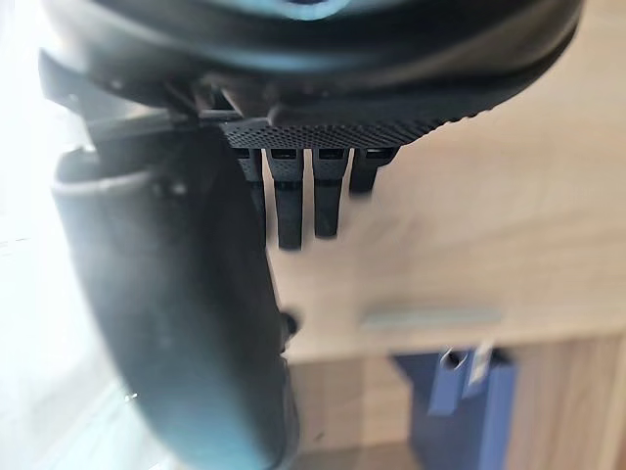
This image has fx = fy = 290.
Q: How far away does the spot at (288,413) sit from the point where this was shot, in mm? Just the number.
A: 85
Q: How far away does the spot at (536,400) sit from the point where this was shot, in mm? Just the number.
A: 352
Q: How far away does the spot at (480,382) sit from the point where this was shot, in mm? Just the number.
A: 393
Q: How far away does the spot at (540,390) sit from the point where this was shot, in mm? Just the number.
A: 347
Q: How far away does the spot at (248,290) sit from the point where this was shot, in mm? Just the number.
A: 64
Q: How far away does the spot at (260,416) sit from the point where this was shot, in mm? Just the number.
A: 70
